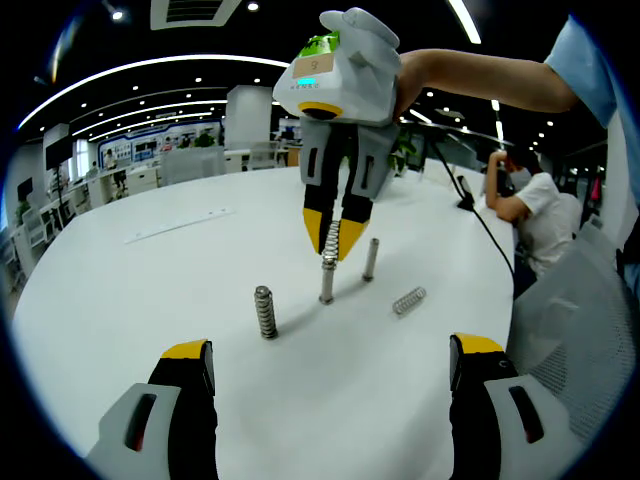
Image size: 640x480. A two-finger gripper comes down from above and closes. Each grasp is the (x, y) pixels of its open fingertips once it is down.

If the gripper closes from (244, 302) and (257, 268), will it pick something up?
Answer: No

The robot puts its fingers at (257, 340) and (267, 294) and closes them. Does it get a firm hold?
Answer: Yes

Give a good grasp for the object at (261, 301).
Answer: [[246, 318], [286, 312]]

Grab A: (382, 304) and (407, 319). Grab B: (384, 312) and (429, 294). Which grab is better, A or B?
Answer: B

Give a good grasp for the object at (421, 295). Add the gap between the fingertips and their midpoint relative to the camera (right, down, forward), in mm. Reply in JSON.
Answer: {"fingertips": [[398, 294], [419, 310]], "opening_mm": 37, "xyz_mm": [100, 74, 246]}

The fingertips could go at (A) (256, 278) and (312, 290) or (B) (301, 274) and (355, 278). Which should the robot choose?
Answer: B

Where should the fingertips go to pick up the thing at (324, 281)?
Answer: [[306, 277], [350, 278]]

